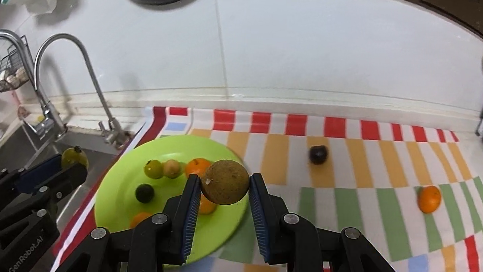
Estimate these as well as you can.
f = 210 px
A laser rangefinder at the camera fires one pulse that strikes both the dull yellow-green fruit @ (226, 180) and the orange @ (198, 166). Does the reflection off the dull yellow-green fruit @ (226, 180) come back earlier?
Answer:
yes
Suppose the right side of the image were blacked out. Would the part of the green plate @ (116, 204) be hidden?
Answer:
no
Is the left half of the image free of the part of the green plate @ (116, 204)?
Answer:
no
